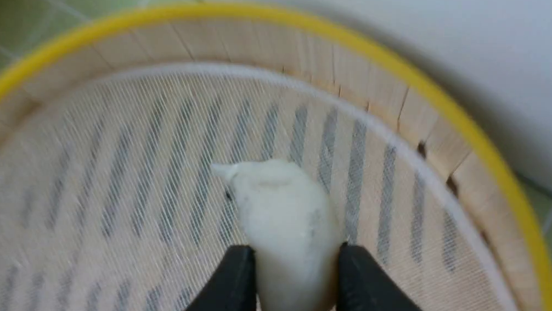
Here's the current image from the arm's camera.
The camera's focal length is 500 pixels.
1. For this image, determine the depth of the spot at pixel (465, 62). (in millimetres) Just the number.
195
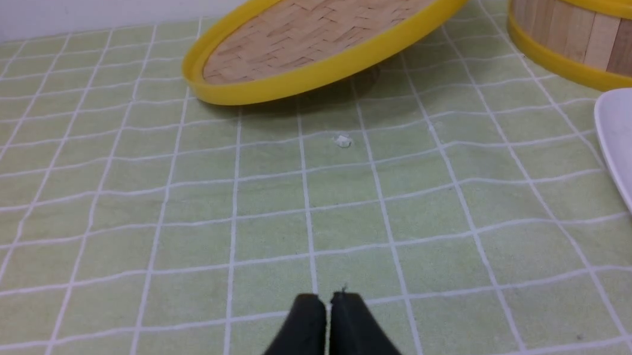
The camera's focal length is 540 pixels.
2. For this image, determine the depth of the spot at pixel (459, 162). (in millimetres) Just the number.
365
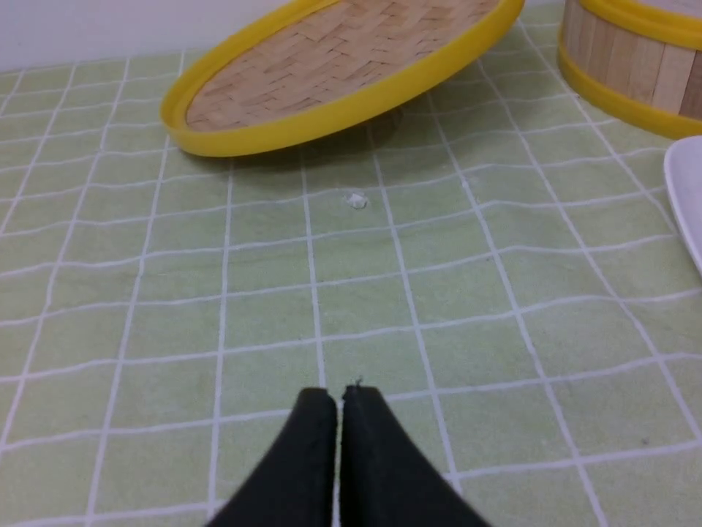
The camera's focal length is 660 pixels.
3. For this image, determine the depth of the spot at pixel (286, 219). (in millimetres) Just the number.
389
